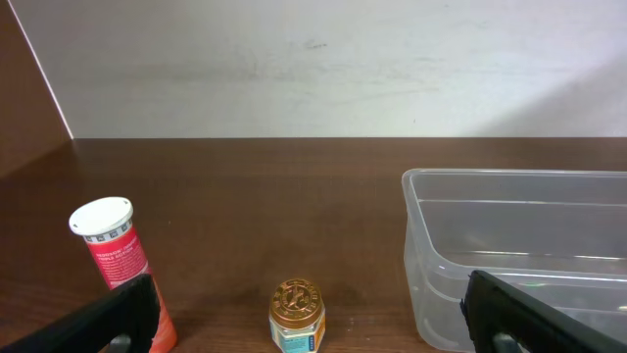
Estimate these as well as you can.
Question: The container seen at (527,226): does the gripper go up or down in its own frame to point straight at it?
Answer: down

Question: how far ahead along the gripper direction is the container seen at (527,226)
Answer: about 19.2 cm

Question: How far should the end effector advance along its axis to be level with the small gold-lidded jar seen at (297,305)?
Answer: about 10.0 cm

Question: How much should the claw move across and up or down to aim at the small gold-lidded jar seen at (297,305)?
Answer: 1.3 cm left, 11.9 cm down

